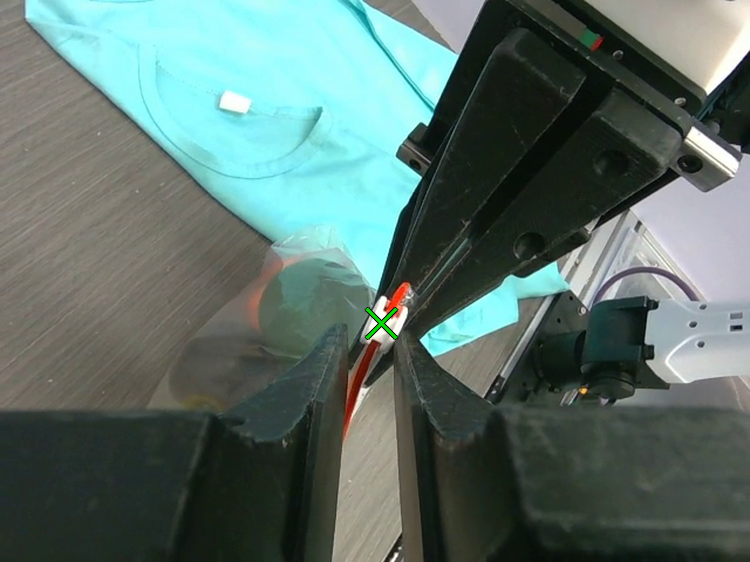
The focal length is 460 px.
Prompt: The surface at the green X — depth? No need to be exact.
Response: 15 centimeters

